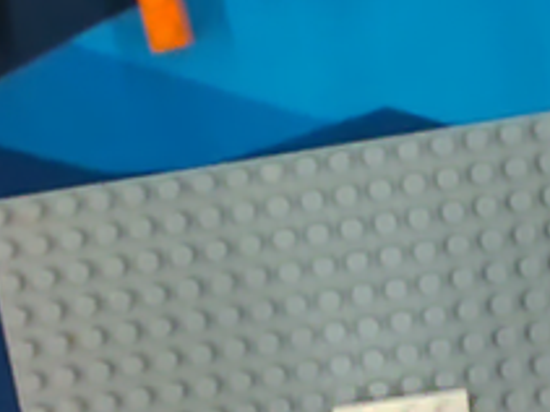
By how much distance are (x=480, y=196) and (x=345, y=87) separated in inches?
1.61

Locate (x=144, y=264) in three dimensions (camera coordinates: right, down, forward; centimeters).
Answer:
(-3.0, 1.4, 28.2)

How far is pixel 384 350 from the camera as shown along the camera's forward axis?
0.927 ft

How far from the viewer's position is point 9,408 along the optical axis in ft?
0.962

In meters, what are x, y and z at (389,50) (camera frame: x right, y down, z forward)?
(0.026, -0.036, 0.269)

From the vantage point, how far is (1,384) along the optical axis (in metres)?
0.292

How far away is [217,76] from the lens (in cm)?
27.4

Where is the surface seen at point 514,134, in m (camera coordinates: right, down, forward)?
(0.055, -0.017, 0.268)

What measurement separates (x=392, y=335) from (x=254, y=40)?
7.7cm

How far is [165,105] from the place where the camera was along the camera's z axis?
0.276m

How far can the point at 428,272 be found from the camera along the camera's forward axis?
278 mm

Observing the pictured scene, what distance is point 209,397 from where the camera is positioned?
0.940ft

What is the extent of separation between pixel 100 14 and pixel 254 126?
0.043m

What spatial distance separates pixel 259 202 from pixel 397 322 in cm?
4.3

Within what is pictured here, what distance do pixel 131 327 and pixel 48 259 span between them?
0.082ft

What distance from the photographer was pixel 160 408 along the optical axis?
0.951 feet

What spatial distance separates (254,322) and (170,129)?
0.050 meters

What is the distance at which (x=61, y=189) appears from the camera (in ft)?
0.926
